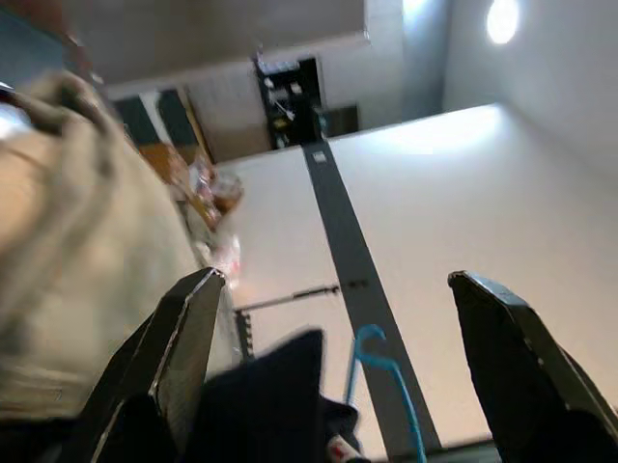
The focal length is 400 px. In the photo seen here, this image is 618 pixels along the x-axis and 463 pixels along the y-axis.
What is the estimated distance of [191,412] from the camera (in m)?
0.081

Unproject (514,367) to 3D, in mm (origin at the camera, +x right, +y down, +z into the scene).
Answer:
(41, 27, 77)

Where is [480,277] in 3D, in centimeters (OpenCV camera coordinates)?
(4.4, 1.2, 10.0)

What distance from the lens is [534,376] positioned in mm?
71

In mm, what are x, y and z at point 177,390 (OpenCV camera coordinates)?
(-26, 31, 74)

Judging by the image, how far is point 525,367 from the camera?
7.4cm

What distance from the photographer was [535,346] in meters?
0.073

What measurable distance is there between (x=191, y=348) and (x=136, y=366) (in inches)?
0.59

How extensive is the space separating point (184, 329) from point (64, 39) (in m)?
0.483

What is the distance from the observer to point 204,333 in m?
0.092

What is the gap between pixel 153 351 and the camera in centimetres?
7.2

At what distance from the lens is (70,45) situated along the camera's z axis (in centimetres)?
43.7

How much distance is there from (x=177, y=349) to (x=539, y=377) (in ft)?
0.222

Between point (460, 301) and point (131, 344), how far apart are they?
82 millimetres

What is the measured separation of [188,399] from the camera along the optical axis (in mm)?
80

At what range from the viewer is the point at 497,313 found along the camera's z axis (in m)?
0.084
